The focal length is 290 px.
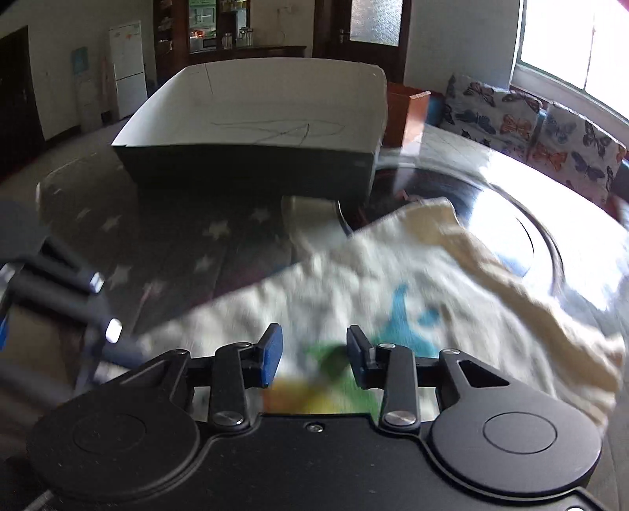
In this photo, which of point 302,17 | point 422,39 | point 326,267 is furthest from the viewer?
point 302,17

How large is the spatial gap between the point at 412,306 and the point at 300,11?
2.806m

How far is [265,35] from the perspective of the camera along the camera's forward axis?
2194 millimetres

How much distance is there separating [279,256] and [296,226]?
0.137 ft

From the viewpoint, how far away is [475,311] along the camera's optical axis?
0.193 m

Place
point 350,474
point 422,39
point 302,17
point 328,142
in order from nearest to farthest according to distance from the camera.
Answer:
point 350,474 → point 328,142 → point 422,39 → point 302,17

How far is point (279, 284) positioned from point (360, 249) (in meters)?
0.071

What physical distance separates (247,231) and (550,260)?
1.040ft

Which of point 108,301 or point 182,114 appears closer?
point 108,301

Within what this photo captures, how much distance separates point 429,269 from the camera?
21.7 centimetres

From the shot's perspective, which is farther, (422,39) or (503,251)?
(422,39)

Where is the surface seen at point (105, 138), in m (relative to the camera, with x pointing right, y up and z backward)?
(-2.451, 1.429, -2.589)

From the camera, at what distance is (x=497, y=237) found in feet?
0.882

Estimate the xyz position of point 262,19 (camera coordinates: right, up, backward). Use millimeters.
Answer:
(-494, 2337, -2108)

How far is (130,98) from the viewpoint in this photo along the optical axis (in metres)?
3.030

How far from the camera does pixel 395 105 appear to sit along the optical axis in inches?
15.21

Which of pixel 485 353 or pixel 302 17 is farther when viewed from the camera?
pixel 302 17

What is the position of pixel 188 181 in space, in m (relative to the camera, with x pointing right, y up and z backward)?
(-0.132, 0.083, -0.282)

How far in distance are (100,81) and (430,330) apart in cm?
468.7

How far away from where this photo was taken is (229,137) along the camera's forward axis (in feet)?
1.117

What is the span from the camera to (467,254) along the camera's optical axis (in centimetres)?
22.6

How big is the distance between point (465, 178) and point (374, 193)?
165mm

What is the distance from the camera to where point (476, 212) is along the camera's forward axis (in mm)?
302
